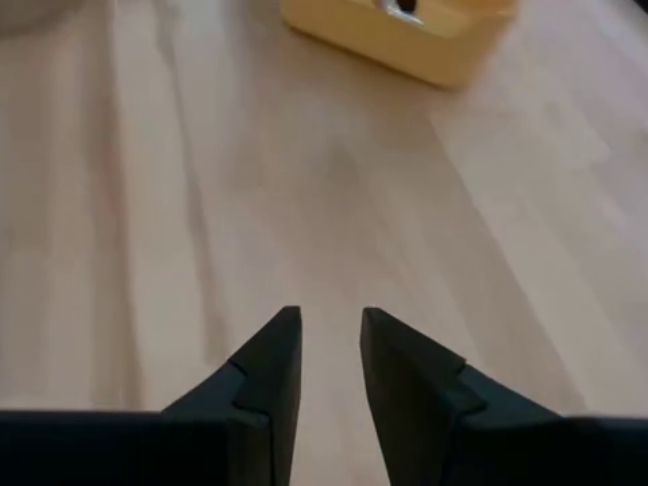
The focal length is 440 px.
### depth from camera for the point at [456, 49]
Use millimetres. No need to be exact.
335 millimeters

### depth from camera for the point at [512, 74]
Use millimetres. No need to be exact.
375 millimeters

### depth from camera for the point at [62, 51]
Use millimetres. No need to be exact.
306 millimeters

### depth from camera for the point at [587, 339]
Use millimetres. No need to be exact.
262 millimeters

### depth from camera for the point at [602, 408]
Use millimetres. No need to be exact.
243 millimeters

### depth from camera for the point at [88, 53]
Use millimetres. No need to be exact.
309 millimeters

